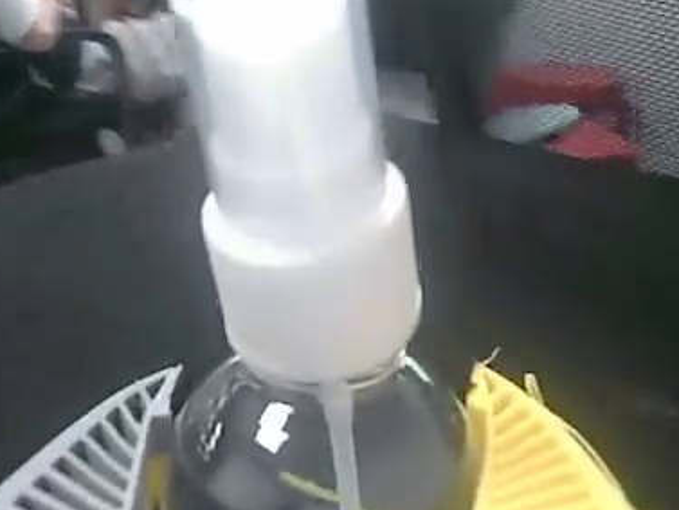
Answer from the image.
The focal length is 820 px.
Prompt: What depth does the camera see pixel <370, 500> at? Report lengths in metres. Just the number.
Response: 0.102

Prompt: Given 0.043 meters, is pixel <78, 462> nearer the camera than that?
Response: No.

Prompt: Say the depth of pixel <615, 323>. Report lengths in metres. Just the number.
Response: 0.312

